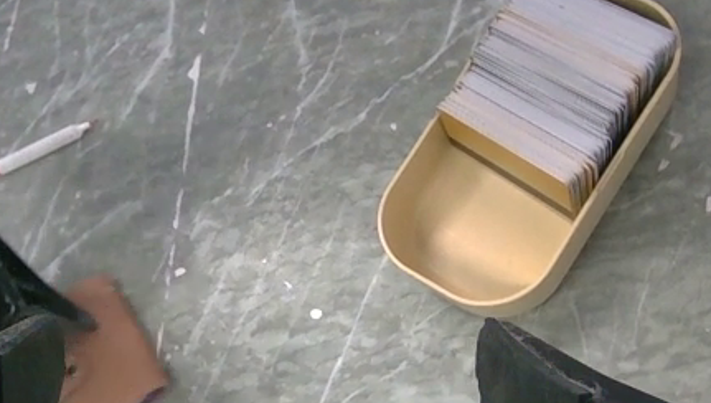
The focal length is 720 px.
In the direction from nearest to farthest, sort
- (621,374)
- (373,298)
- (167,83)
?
(621,374), (373,298), (167,83)

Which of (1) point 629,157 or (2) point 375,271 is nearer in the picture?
(1) point 629,157

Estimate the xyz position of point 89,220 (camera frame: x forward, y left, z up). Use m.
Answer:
(0.545, 0.208, -0.015)

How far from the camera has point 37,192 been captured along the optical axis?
57.7 centimetres

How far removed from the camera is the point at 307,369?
43.6cm

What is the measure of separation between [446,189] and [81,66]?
35.6 cm

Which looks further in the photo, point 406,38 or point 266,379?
point 406,38

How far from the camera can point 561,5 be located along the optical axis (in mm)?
396

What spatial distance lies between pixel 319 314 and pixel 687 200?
217 mm

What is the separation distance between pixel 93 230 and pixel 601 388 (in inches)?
19.64

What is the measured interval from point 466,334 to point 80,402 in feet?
0.862

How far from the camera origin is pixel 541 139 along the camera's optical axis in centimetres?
37.2

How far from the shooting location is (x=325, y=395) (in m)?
0.426

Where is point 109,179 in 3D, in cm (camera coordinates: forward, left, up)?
(55.3, 19.5, 1.8)

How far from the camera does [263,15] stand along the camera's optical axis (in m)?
0.553

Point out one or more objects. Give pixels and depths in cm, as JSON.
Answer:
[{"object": "small white stick", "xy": [45, 149], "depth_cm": 58.4}, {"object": "tan oblong tray", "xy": [464, 228], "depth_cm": 43.1}]

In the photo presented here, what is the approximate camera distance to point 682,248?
0.387 meters

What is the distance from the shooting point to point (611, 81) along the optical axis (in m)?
0.371
